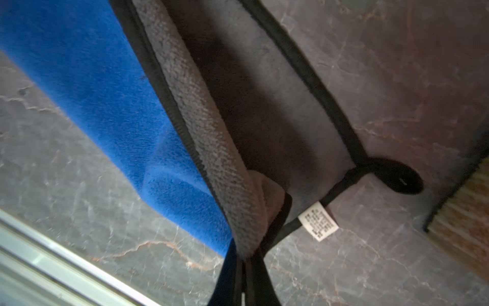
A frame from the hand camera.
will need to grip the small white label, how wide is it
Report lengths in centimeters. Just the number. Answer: 2.3
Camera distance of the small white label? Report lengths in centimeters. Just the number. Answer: 14.7
